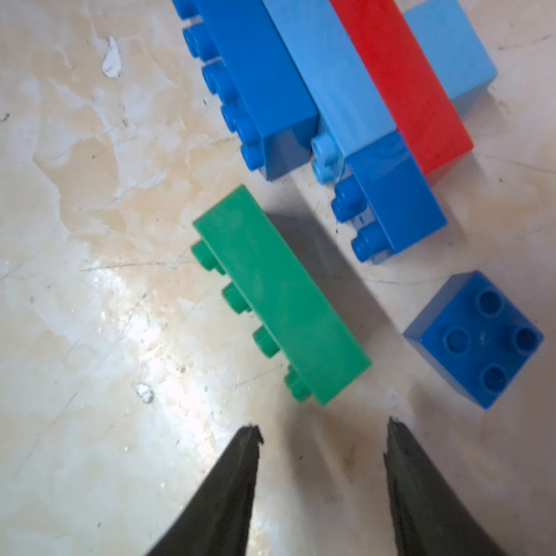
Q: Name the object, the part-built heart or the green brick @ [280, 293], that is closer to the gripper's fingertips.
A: the green brick
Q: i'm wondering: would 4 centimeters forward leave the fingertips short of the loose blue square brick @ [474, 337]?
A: no
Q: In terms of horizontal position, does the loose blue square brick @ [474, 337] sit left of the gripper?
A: no
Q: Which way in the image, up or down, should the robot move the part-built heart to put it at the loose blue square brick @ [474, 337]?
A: down
